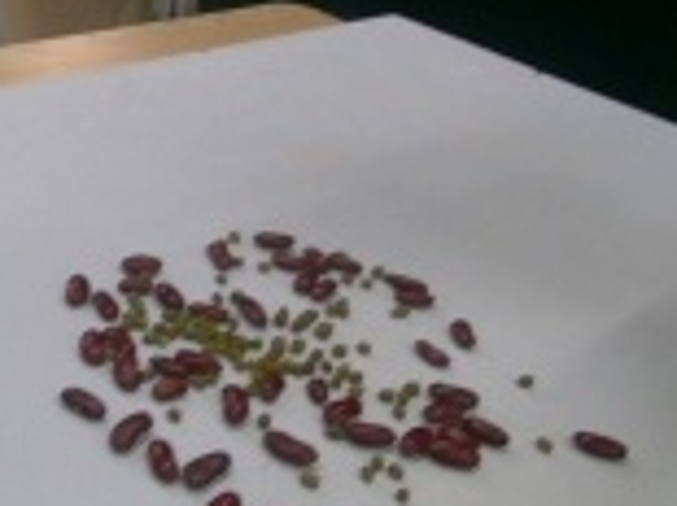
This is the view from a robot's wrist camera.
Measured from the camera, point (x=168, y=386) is 308 millimetres away.
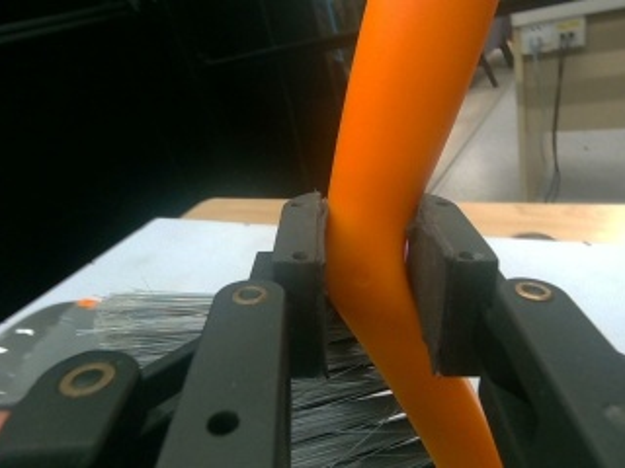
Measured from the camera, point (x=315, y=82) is 1473 millimetres away.
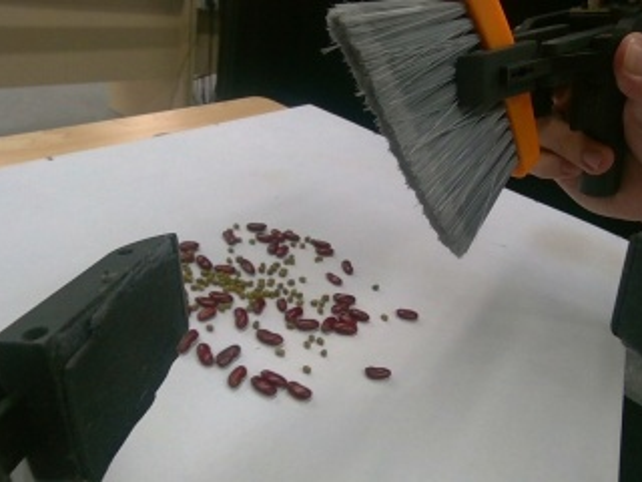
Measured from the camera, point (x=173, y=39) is 1671 millimetres away.
